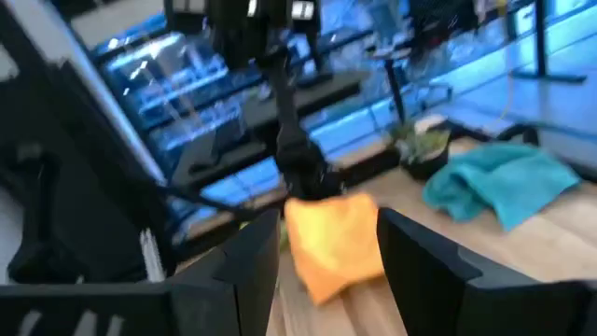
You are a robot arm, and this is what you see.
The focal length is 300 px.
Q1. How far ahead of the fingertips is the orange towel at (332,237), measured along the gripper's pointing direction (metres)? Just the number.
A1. 0.32

